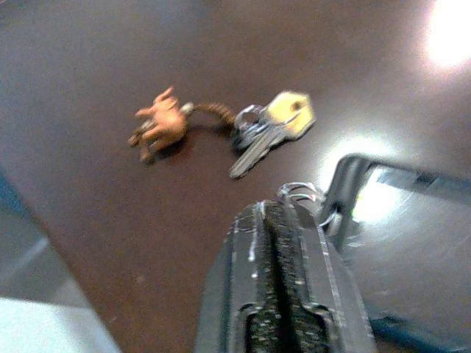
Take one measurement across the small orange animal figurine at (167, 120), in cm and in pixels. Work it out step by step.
Actual size ≈ 5.0 cm
Endpoints: (128, 139), (206, 103)
Apparent size = √((206 − 128)² + (139 − 103)²) = 86 px
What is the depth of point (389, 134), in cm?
14.2
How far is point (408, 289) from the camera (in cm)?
10.4
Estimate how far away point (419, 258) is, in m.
0.109
